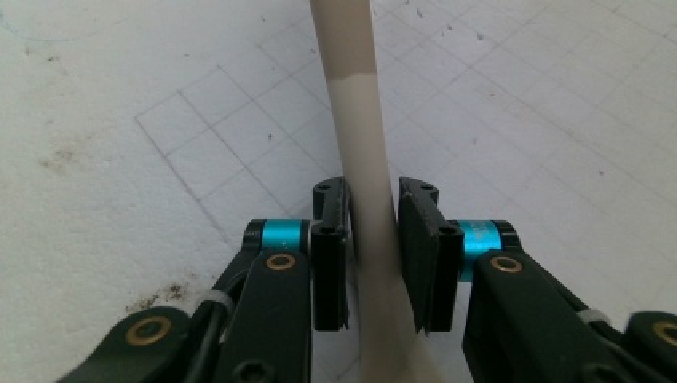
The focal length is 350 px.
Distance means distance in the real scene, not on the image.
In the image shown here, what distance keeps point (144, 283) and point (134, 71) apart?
0.09 meters

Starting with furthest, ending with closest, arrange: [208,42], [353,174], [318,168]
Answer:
[208,42], [318,168], [353,174]

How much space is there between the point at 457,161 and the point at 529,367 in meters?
0.09

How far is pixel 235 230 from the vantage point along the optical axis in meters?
0.11

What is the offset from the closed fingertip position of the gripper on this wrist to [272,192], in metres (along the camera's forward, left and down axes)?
(0.005, 0.032, -0.007)

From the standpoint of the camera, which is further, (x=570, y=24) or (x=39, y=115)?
(x=570, y=24)

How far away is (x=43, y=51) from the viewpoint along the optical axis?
0.15m

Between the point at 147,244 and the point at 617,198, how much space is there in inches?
6.18

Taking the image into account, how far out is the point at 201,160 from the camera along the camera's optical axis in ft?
0.41

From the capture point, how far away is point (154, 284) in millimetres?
105

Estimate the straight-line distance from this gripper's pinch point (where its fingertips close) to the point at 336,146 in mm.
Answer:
30

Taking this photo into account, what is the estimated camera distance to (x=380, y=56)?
0.15 meters

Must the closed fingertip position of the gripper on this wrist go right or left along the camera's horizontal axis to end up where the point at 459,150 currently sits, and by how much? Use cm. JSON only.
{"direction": "right", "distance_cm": 3.4}

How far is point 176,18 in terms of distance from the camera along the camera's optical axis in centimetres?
16.0

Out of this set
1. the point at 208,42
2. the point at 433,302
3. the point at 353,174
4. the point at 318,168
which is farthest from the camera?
the point at 208,42

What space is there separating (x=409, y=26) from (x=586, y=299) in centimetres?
12.8

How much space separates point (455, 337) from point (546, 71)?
120 millimetres

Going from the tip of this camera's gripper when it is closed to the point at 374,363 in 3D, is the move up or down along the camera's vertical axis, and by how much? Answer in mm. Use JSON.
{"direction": "down", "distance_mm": 32}

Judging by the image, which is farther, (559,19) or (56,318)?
(559,19)

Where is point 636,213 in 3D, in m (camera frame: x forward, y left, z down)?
(0.115, -0.099, 0.007)

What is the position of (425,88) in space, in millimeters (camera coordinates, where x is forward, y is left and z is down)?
(140, -35, -42)

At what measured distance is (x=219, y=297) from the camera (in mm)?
65

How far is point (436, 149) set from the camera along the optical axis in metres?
0.13

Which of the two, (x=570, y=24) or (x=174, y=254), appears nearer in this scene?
(x=174, y=254)

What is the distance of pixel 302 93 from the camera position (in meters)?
0.14

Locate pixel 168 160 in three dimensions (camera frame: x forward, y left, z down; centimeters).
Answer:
(12.5, 6.2, -1.1)
